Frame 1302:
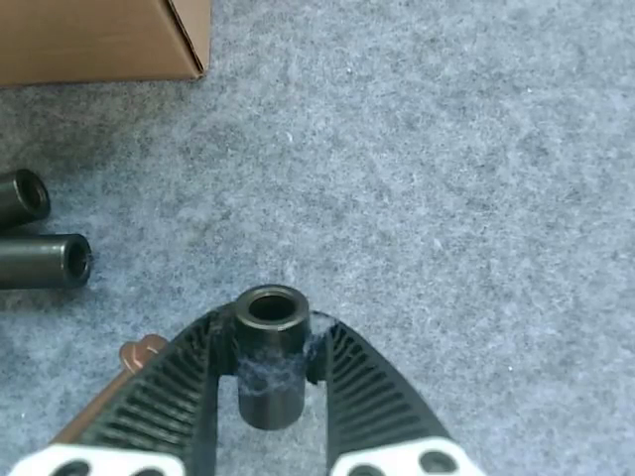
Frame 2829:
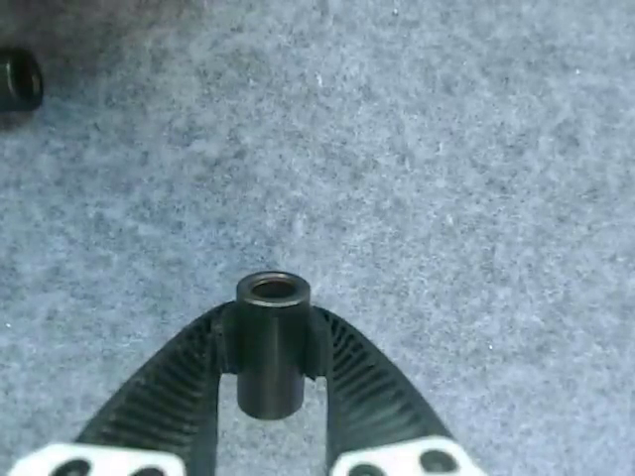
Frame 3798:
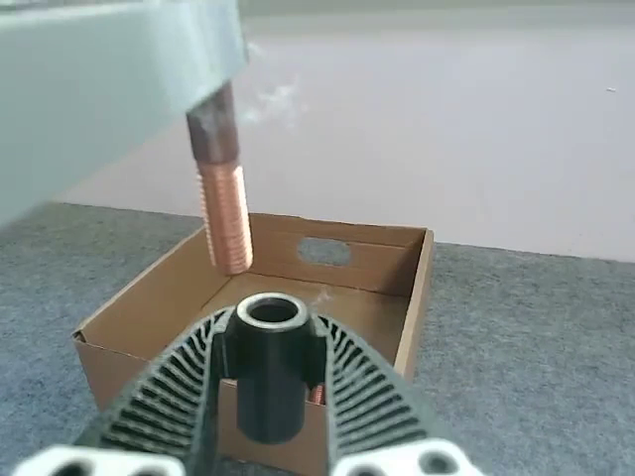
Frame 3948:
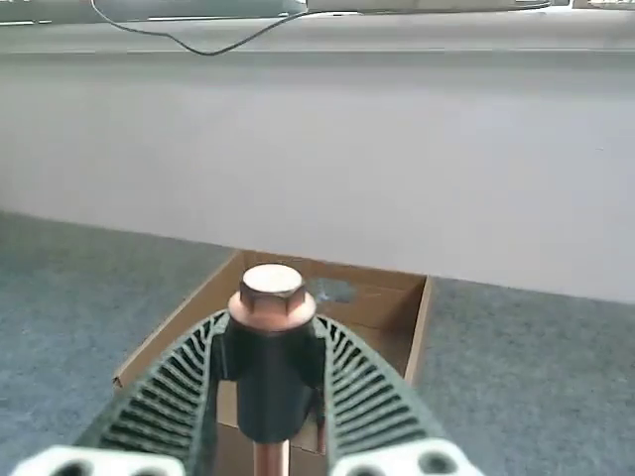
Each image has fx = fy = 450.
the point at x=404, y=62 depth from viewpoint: 16.0 inches
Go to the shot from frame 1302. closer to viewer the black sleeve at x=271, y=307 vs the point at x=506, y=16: the black sleeve at x=271, y=307
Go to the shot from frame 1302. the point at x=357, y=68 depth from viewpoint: 6.6 inches
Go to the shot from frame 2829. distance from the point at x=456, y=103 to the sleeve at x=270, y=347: 4.0 inches
